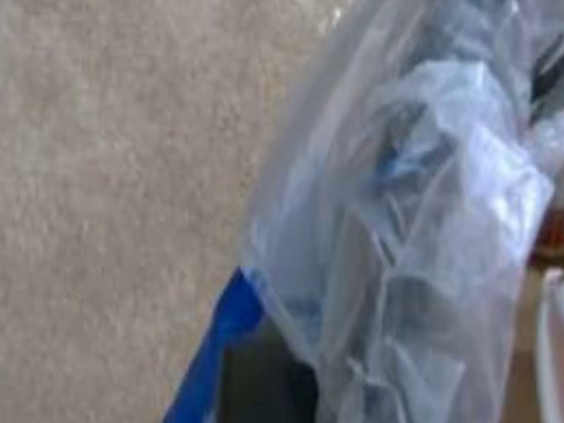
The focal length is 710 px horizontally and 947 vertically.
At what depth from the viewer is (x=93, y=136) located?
1.863 ft

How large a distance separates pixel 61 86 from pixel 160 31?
0.353 feet

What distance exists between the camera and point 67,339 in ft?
1.562

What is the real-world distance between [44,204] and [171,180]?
0.334 ft

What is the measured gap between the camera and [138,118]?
0.594 meters

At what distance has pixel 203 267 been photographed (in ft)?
1.777

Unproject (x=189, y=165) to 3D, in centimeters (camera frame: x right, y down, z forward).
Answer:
(-7.6, -2.7, 58.7)

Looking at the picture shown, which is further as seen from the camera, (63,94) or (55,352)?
(63,94)

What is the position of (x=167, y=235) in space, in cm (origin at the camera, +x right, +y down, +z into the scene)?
(-8.8, 1.4, 54.7)

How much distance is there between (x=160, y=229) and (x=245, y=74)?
0.544 ft

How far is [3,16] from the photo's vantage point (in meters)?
0.597

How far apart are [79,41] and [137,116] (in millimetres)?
74

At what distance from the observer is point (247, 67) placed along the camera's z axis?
66.9 cm

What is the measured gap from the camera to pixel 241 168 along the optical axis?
0.606m

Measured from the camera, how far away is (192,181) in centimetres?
58.0

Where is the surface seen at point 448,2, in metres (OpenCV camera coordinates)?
(0.025, -0.023, 0.110)

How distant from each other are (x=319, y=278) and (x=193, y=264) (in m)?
0.432

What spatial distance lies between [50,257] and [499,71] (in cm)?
44.1

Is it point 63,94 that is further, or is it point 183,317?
point 63,94

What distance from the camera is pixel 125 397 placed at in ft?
1.539
